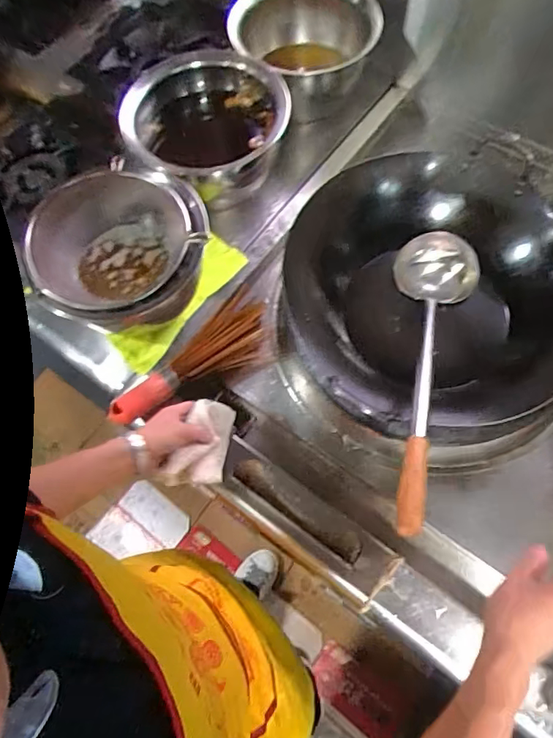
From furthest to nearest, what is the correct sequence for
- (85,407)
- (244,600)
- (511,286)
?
(85,407), (511,286), (244,600)

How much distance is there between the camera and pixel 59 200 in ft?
2.610

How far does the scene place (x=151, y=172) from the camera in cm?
80.1

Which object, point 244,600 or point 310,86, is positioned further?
point 310,86

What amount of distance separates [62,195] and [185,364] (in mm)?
337

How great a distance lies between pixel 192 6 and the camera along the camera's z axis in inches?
47.64

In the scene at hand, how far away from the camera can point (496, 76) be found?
1020mm

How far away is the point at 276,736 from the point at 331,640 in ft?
2.618

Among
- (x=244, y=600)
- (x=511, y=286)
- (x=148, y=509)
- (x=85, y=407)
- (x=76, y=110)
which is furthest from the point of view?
(x=85, y=407)

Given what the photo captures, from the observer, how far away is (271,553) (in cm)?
137.5

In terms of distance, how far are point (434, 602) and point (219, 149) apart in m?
0.917

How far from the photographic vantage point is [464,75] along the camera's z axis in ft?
3.419

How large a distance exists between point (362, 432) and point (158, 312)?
38.7 centimetres

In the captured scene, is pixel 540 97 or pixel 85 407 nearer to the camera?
pixel 540 97

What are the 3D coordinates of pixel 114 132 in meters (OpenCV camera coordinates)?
(-0.342, -0.497, 1.032)

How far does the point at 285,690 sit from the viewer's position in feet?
2.200

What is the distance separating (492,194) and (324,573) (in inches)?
25.55

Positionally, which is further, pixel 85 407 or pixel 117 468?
pixel 85 407

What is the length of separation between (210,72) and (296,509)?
0.782 metres

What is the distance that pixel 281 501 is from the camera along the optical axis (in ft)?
2.433

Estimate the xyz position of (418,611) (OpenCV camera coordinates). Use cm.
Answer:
(19.3, 33.0, 66.7)

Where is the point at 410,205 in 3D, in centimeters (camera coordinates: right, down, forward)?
(22.8, -27.7, 83.1)

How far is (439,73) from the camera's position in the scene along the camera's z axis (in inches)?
42.12
